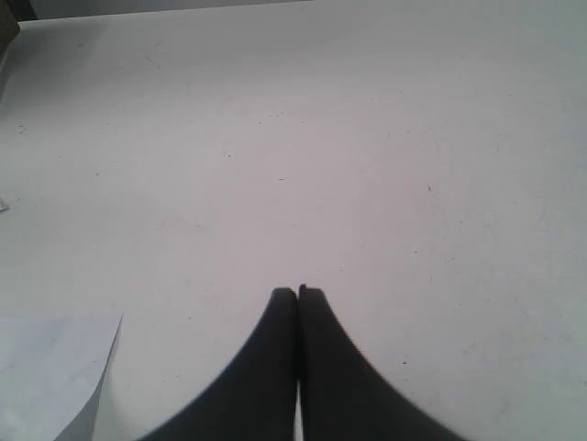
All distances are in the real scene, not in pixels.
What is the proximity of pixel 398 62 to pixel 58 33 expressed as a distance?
1.466ft

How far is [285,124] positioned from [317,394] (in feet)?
1.18

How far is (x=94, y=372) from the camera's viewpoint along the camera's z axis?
0.801ft

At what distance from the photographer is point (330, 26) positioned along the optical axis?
58.5 cm

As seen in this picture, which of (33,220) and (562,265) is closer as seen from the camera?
(562,265)

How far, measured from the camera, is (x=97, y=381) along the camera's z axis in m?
0.24

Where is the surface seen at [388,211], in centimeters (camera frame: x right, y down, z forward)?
(6.9, 0.8, 32.4)

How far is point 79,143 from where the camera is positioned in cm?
40.5

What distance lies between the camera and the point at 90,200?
1.136 ft

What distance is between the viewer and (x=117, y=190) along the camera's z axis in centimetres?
35.4

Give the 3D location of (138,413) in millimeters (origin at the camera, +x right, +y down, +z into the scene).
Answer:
(-77, 106, 227)

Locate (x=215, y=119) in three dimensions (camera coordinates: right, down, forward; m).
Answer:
(-0.071, -0.075, 0.425)

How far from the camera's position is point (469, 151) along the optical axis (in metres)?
0.37

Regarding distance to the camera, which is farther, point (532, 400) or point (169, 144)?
point (169, 144)

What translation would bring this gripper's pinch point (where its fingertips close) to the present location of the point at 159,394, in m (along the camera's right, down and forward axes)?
(-0.070, 0.068, 0.114)

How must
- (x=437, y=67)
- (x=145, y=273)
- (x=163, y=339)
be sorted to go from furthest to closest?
(x=437, y=67)
(x=145, y=273)
(x=163, y=339)

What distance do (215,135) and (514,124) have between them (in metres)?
0.26

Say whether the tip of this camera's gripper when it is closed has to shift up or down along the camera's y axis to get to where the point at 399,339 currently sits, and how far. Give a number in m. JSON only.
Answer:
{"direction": "down", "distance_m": 0.044}

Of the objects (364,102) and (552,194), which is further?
(364,102)

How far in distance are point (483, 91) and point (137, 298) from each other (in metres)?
0.37

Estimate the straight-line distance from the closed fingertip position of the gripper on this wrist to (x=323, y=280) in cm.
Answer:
16.3

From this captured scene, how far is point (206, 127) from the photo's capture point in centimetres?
41.6

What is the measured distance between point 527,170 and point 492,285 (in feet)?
0.41

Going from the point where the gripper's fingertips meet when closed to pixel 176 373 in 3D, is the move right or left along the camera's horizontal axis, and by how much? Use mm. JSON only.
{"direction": "left", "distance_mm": 63}

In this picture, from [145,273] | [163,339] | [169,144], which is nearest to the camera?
[163,339]

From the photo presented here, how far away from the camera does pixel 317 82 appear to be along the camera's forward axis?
0.47 metres

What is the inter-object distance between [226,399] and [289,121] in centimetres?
36.5
